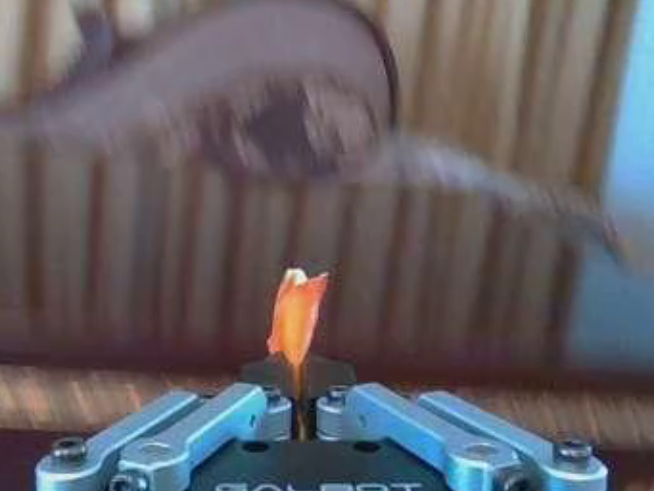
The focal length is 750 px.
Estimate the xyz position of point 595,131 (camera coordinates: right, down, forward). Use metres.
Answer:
(0.946, -0.410, 2.734)

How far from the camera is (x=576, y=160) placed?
2755mm

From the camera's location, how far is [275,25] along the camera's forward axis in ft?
5.991

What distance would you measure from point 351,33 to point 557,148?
1157 millimetres

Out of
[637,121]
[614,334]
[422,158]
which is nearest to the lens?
[614,334]

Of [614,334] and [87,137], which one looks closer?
[614,334]

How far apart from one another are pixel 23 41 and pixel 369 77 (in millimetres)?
1111

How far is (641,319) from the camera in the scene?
451 millimetres

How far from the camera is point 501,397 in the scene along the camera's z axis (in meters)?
0.375

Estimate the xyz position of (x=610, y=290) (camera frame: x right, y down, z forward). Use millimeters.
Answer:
(180, 28, 499)

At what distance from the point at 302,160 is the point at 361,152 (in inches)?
5.54

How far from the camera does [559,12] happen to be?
262.0 cm

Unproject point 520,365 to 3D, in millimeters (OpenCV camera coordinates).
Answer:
(93, 57, 378)

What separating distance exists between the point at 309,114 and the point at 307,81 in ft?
0.255

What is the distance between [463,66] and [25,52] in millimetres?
1443

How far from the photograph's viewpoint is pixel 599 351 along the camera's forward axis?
394 mm

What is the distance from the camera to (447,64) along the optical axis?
8.421ft

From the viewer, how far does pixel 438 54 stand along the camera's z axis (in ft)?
8.352

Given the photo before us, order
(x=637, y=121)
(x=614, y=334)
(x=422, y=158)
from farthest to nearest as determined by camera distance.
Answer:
1. (x=637, y=121)
2. (x=422, y=158)
3. (x=614, y=334)

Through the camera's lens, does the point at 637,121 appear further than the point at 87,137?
Yes

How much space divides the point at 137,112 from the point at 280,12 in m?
0.434

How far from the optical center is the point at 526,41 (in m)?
2.532
